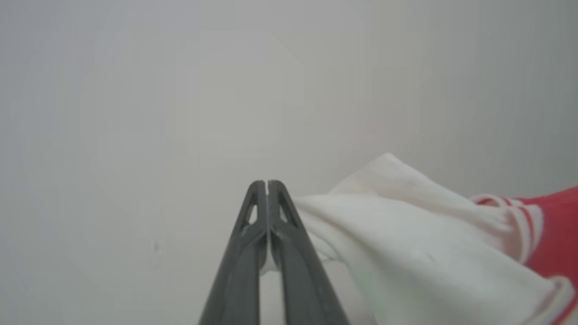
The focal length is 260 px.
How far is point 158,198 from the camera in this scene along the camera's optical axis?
0.37 m

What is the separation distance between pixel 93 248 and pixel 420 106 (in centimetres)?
54.3

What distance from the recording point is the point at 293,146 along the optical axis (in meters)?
0.39

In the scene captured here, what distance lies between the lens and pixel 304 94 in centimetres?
39.3

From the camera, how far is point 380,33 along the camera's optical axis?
16.15 inches

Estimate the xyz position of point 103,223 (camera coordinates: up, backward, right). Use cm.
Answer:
(-8.7, -35.6, -26.2)

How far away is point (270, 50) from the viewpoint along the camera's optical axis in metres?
0.39

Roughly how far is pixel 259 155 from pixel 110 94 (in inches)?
9.03

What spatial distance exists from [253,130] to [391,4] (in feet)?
0.98

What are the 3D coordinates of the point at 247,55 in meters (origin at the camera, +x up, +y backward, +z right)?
(0.159, -0.380, -0.061)

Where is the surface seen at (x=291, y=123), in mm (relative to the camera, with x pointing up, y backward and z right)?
(57, -390, 4)

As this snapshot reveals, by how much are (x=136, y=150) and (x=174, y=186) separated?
7.7 cm

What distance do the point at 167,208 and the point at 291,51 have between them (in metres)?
0.29

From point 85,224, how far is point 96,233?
2.1cm

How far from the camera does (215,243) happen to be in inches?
14.54

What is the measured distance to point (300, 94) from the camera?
39.3 cm

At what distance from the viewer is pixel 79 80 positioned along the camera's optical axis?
0.34 metres

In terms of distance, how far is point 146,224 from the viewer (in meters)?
0.36
